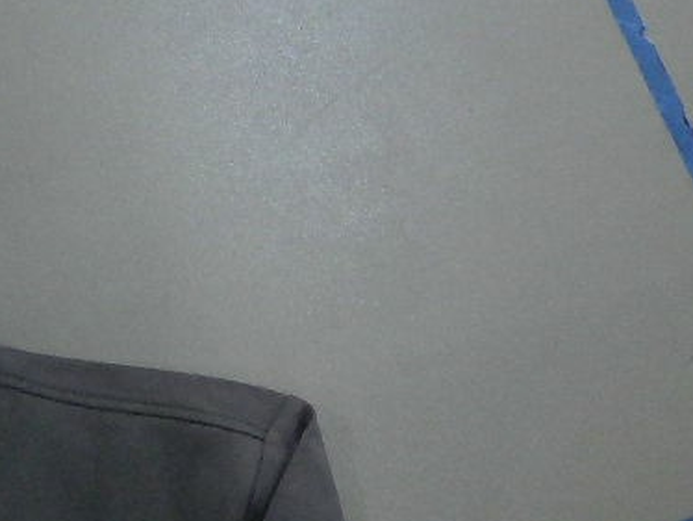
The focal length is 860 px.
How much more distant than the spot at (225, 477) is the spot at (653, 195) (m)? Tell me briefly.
About 0.053 m.
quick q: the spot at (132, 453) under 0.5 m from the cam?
yes
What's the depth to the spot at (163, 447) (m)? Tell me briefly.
About 0.274 m from the camera.
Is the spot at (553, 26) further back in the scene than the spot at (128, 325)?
yes
